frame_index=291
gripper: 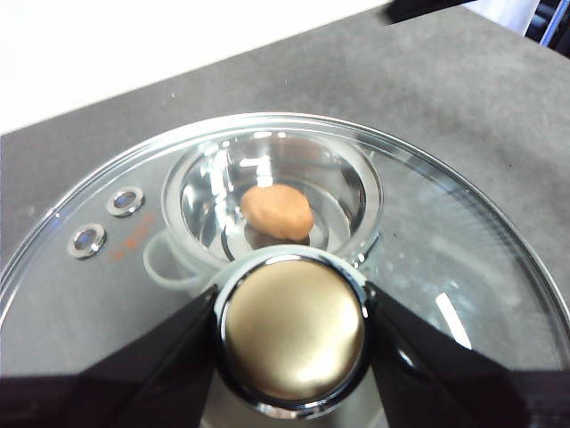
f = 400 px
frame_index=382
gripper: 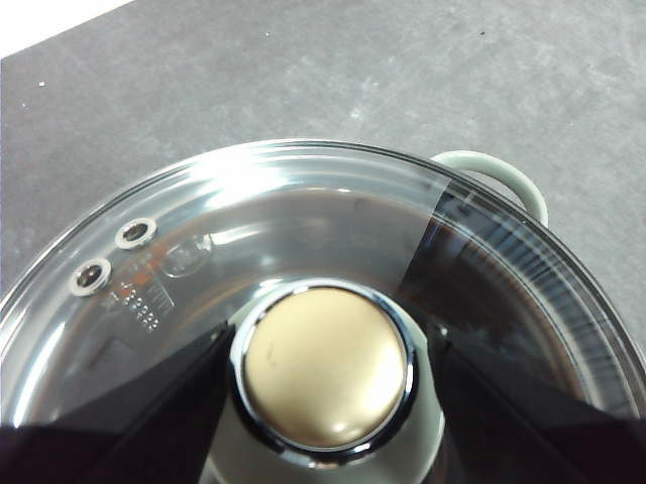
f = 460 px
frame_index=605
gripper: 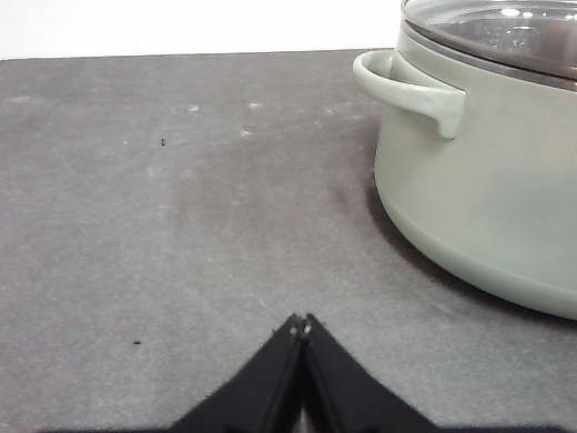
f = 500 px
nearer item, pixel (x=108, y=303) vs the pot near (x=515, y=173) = The pot near (x=515, y=173)
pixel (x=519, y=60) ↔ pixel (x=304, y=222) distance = 183 millimeters
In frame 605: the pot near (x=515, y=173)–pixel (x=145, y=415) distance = 203 millimeters
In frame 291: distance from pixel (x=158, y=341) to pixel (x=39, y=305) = 495 millimeters
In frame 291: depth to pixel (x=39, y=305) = 495 millimeters
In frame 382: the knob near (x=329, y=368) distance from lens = 115 millimeters
